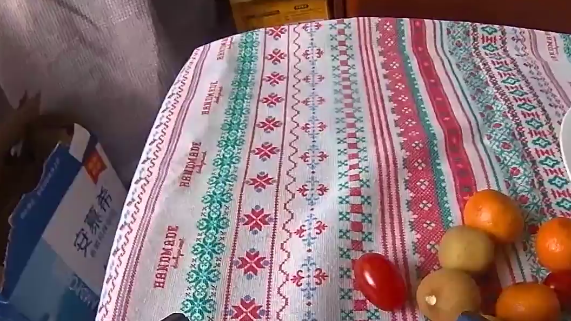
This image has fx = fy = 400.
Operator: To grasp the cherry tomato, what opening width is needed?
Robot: approx. 2.1 centimetres
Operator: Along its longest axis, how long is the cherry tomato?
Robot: approx. 3.2 centimetres
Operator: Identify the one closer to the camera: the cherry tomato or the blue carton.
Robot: the cherry tomato
